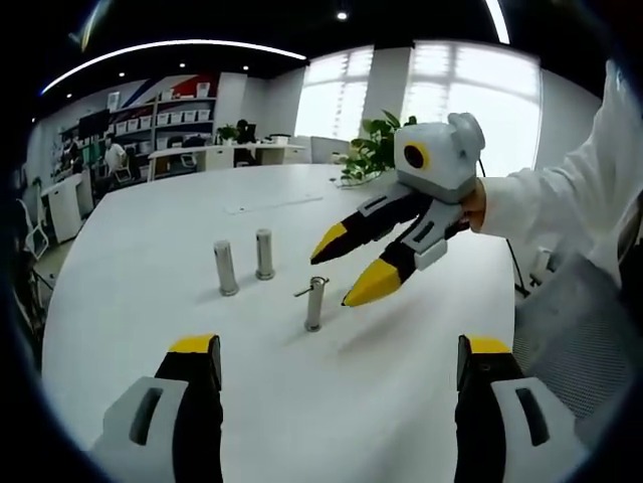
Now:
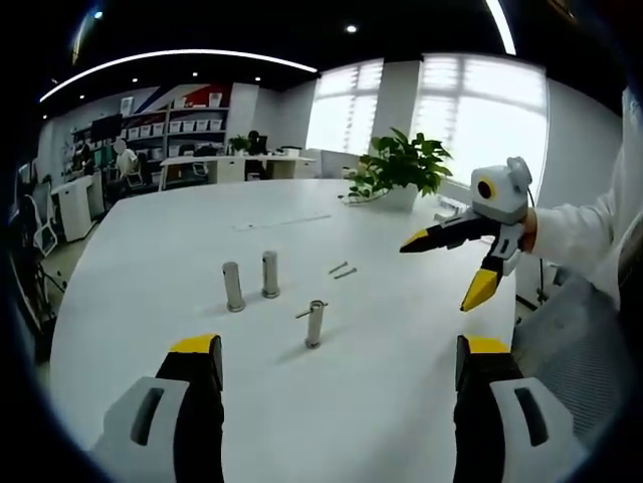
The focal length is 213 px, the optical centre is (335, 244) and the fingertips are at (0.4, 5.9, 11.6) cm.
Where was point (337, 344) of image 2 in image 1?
[339, 325]
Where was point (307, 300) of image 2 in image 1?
[307, 277]
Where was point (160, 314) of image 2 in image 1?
[152, 303]
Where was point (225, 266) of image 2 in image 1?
[215, 246]
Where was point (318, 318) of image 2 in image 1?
[319, 297]
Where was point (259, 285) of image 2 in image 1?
[253, 266]
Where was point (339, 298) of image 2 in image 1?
[338, 276]
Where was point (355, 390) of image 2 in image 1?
[361, 374]
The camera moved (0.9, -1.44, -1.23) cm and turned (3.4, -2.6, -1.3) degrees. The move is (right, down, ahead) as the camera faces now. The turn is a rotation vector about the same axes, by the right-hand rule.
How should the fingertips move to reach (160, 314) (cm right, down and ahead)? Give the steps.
In image 1: (152, 303)
Lens distortion: too large to triangulate
Depth ~ 19.9 cm
Right of the camera ~ -23.3 cm
Down from the camera ~ 9.2 cm
Offset = (right, down, depth) - fingertips = (-23.3, 9.2, 19.9) - (0.4, 5.9, 11.6) = (-23.7, 3.3, 8.3) cm
Is that point where the fingertips would close? no
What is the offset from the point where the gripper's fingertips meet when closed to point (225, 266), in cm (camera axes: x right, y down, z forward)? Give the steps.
In image 1: (215, 246)
Lens distortion: too large to triangulate
Depth ~ 22.6 cm
Right of the camera ~ -13.0 cm
Down from the camera ~ 2.5 cm
Offset = (right, down, depth) - fingertips = (-13.0, 2.5, 22.6) - (0.4, 5.9, 11.6) = (-13.4, -3.4, 11.0) cm
Is that point where the fingertips would close? no
